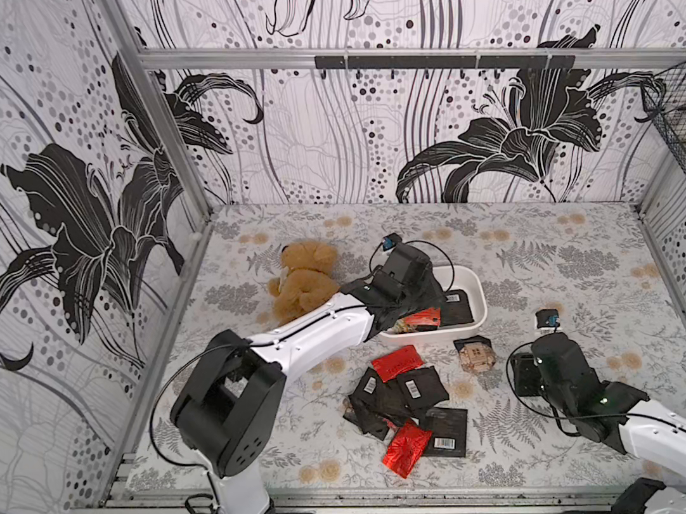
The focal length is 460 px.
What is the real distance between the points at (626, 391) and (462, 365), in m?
0.37
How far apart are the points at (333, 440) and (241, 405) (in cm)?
44.3
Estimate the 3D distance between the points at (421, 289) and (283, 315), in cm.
28.5
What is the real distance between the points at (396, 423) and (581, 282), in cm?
54.7
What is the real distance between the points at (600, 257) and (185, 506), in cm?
100.8
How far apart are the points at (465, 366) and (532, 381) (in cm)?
20.3
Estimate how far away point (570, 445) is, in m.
0.85
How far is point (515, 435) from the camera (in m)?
0.86
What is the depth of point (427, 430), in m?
0.85
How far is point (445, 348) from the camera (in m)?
0.97
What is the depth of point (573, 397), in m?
0.64
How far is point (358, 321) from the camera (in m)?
0.61
